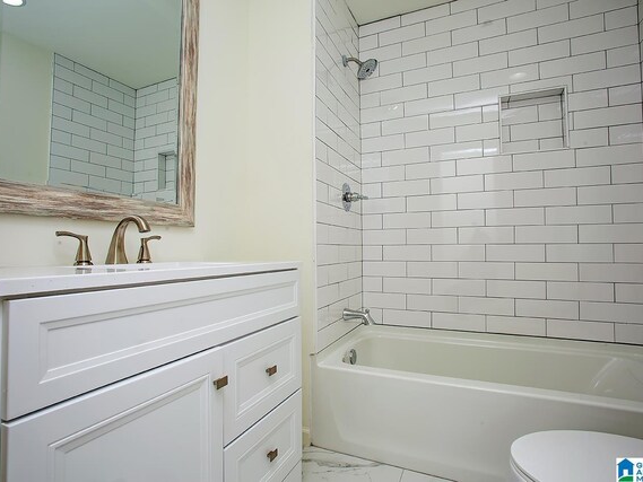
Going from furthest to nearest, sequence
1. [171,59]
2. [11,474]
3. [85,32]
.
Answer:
[171,59] > [85,32] > [11,474]

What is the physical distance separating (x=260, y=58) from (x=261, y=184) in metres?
0.71

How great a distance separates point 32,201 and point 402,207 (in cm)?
188

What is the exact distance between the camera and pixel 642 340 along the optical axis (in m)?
1.74

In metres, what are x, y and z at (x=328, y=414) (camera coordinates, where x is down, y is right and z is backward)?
(0.85, 0.03, -1.63)

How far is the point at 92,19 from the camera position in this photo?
1.10m

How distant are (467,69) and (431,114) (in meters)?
0.33

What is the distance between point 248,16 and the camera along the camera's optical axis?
1888mm

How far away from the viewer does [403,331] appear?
84.5 inches

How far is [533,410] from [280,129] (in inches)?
66.9

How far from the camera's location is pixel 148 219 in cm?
128

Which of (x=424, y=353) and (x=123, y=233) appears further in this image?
(x=424, y=353)

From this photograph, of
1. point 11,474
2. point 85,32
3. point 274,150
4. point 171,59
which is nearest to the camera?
point 11,474

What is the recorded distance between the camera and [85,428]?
0.59 m

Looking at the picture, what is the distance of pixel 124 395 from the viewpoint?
0.66m

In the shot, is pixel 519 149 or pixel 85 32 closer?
pixel 85 32

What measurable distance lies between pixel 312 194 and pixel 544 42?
5.40ft

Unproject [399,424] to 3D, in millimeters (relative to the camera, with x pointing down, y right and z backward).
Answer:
(829, 350, -1502)

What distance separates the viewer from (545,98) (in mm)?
1986

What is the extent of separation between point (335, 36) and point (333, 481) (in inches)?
90.7

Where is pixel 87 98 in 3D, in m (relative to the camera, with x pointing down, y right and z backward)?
(-0.47, -0.77, -1.09)

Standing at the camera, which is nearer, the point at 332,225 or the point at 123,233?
the point at 123,233

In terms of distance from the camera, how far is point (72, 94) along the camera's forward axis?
1043 mm
